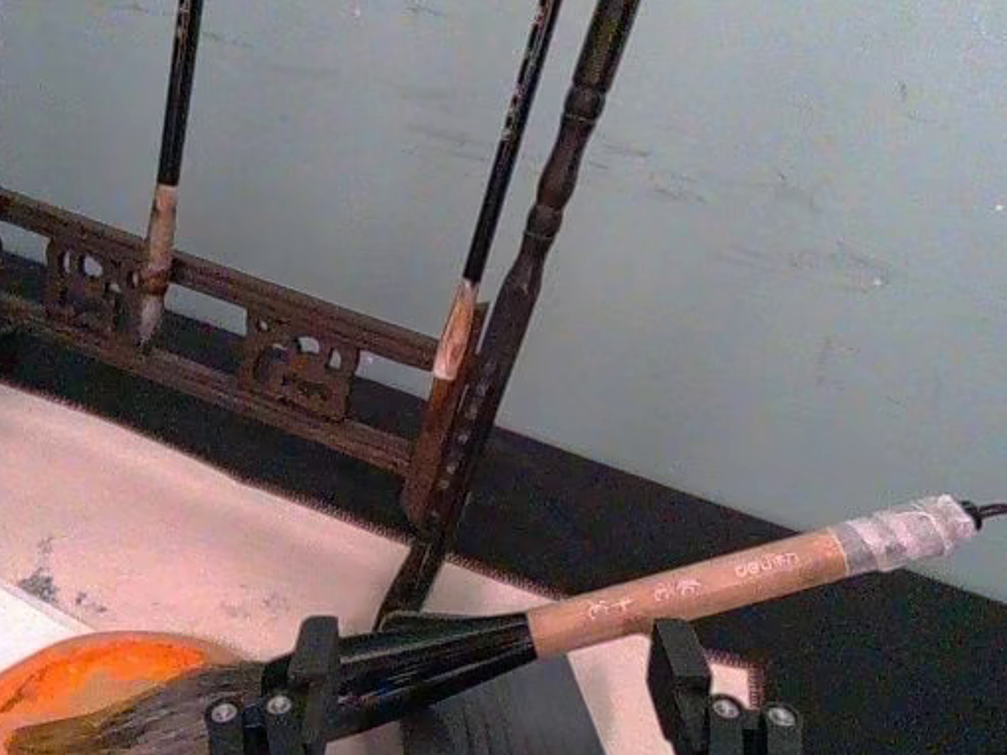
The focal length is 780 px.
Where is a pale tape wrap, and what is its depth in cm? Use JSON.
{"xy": [924, 528], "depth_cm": 19.0}
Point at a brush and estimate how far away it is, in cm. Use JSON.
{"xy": [145, 740], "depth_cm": 20.5}
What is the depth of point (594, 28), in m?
0.24
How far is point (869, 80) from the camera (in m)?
0.38
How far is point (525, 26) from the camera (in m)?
0.41
